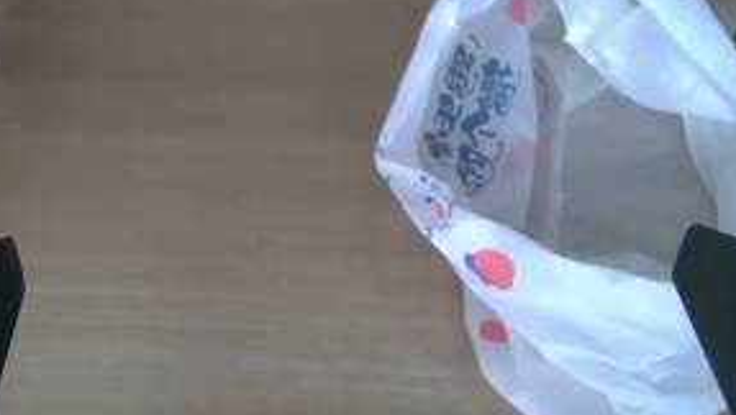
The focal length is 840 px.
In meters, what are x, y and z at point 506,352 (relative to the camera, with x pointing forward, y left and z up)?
(0.484, -0.076, -0.082)

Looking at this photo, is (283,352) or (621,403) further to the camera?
(283,352)

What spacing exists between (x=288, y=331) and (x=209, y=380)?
0.186ft

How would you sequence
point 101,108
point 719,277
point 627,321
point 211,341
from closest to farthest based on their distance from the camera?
point 719,277, point 627,321, point 211,341, point 101,108

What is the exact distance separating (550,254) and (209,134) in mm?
260

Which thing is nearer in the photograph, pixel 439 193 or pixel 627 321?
pixel 627 321

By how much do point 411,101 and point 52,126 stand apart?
25.7 centimetres

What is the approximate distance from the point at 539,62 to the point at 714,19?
0.350ft

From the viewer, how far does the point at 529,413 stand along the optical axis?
0.47m

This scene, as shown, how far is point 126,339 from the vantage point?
18.94 inches

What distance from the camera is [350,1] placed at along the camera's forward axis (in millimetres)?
703

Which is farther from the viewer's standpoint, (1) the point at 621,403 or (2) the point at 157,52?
(2) the point at 157,52

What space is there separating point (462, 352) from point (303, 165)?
0.17 meters

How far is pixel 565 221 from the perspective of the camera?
568 millimetres

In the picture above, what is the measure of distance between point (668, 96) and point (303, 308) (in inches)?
10.95

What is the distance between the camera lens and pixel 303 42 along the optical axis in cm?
66.5

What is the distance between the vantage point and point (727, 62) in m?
0.56

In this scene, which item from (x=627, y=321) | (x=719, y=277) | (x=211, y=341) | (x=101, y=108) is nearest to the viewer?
(x=719, y=277)

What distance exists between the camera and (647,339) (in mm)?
445

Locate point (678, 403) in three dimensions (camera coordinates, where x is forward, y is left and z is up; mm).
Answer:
(443, -155, -101)

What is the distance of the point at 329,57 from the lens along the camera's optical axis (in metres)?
0.66

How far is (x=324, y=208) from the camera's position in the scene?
56.3 cm

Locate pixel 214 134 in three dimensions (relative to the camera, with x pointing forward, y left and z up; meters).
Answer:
(0.593, 0.110, 0.051)
